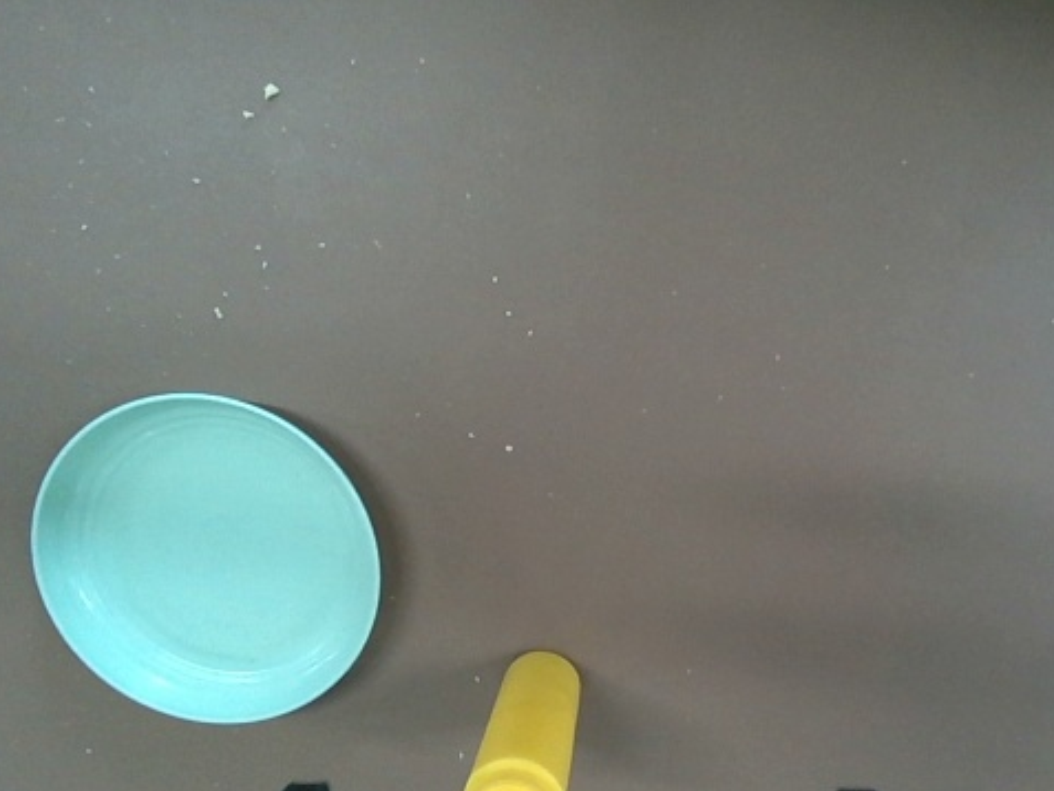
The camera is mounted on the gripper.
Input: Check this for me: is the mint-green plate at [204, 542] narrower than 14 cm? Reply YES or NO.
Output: NO.
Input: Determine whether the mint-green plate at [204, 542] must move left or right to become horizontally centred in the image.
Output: right
